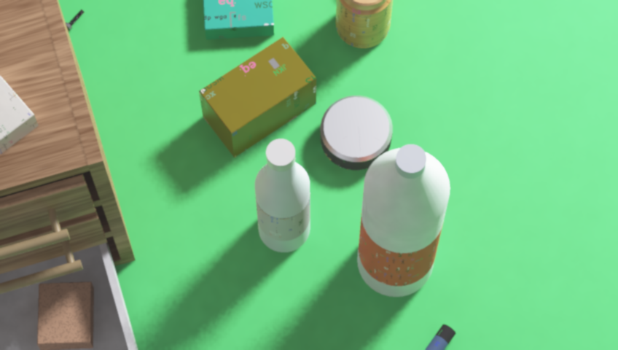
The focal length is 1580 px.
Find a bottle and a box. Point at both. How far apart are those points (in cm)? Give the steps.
Bottle: at (283, 199), depth ≈ 168.4 cm
Box: at (65, 316), depth ≈ 175.3 cm
Gap across the image ≈ 27.6 cm
Depth gap = 175.3 - 168.4 = 6.9 cm
Total distance = √(gap across the image² + depth gap²) = √(27.6² + 6.9²) = 28.4 cm
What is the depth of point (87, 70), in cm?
191.2
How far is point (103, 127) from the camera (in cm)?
188.4
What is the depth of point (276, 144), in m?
1.626
